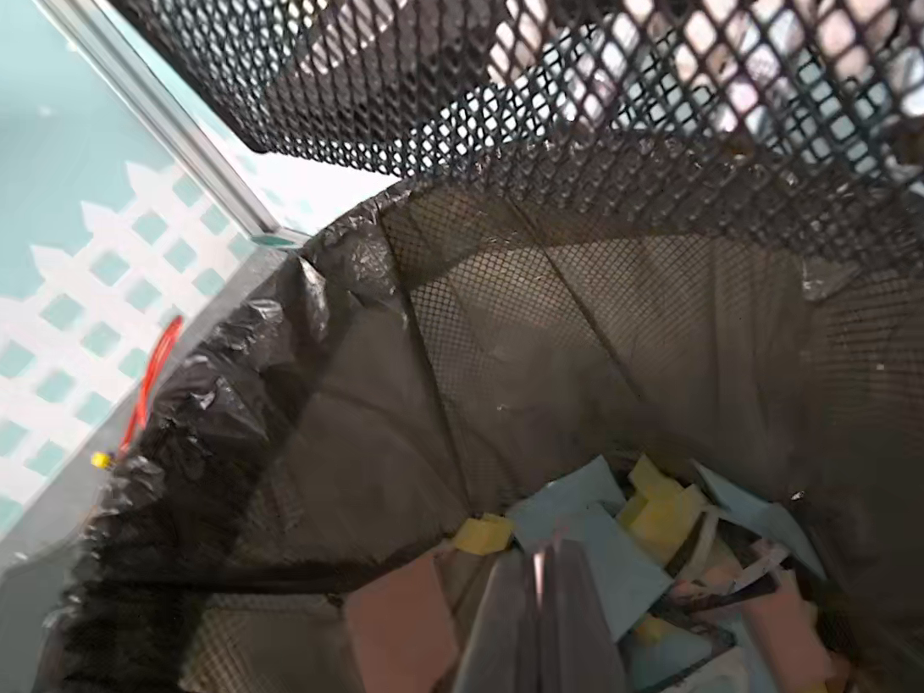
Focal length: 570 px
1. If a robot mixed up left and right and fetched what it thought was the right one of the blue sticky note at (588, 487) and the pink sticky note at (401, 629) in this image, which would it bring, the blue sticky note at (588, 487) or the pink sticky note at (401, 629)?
the pink sticky note
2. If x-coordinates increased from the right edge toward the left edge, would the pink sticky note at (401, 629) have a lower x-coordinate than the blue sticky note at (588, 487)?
no
